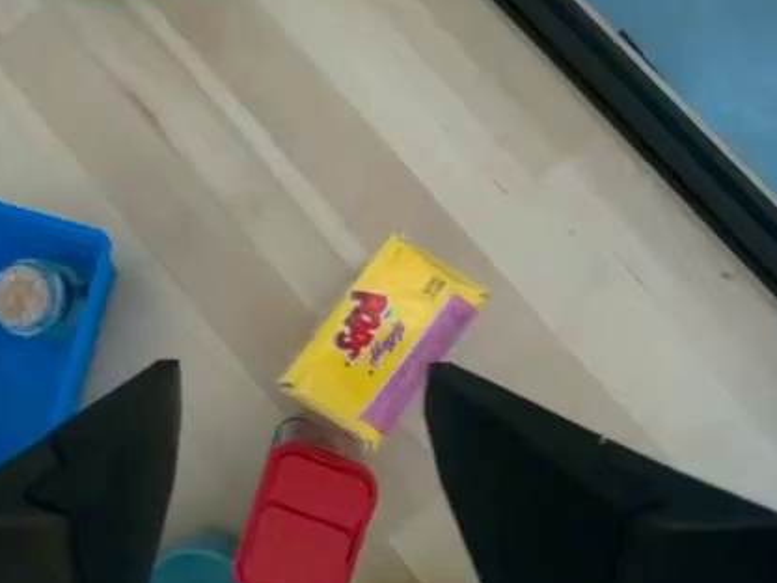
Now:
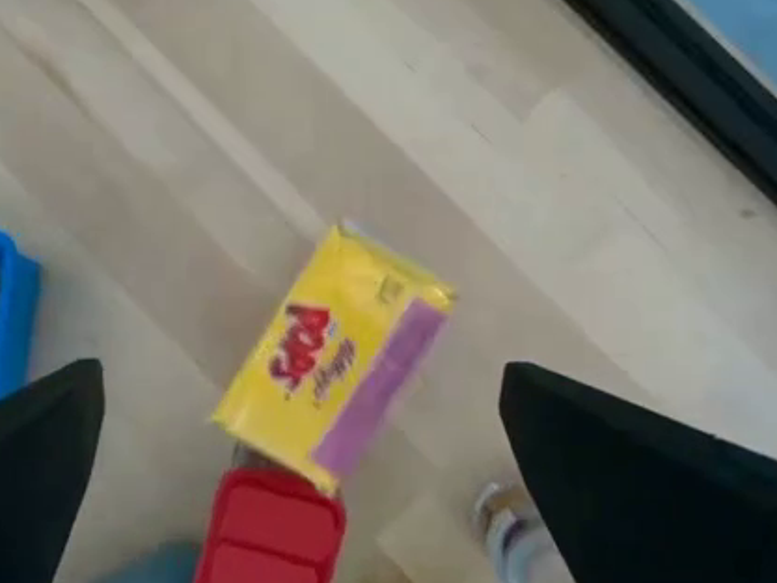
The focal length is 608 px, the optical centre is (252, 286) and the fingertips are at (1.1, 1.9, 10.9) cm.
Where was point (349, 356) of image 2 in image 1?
[400, 335]
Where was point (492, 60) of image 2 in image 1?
[514, 131]
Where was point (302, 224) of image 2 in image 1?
[345, 251]
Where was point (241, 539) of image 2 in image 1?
[286, 503]
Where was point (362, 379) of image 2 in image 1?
[409, 354]
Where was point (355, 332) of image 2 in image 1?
[406, 316]
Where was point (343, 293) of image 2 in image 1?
[398, 285]
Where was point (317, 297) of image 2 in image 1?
[377, 286]
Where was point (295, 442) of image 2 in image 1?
[350, 403]
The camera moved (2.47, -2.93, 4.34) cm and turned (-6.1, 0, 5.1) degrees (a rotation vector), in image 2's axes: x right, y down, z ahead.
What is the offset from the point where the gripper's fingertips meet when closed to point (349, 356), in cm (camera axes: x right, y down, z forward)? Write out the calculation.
Same point in image 1: (400, 335)
Lens distortion: small
Corrected for the turn = (400, 335) rotated by (6.1, 0, -5.1) degrees = (401, 257)
Disparity in y = 257 - 356 = -99 px
Pixels from centre = 257 - 286 = -29 px
Depth = (focal length × move down - pixels from centre × move ahead) / disparity = (608 × (-2.93) - (-29) × 4.34) / (-99) = (-1781.44 - (-125.86)) / (-99) = -1655.58 / (-99) = 16.7 cm
Right of the camera = (x - centre x) × depth / focal length = (349 - 252) × 16.7 / 608 = 2.7 cm
Down from the camera = (y - centre y) × depth / focal length = (356 - 286) × 16.7 / 608 = 1.9 cm
Offset = (right, down, depth) - fingertips = (2.7, 1.9, 16.7) - (1.1, 1.9, 10.9) = (1.6, 0.0, 5.8) cm
Is that point where the fingertips would close? no
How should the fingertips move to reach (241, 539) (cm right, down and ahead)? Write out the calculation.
Same point in image 1: (286, 503)
Lens distortion: small
Corrected for the turn = (286, 503) rotated by (6.1, 0, -5.1) degrees = (301, 429)
Disparity in y = 429 - 539 = -110 px
Pixels from centre = 429 - 286 = 143 px
Depth = (focal length × move down - pixels from centre × move ahead) / disparity = (608 × (-2.93) - 143 × 4.34) / (-110) = (-1781.44 - 620.62) / (-110) = -2402.06 / (-110) = 21.8 cm
Right of the camera = (x - centre x) × depth / focal length = (241 - 252) × 21.8 / 608 = -0.4 cm
Down from the camera = (y - centre y) × depth / focal length = (539 - 286) × 21.8 / 608 = 9.1 cm
Offset = (right, down, depth) - fingertips = (-0.4, 9.1, 21.8) - (1.1, 1.9, 10.9) = (-1.5, 7.2, 10.9) cm
Is that point where the fingertips would close? no
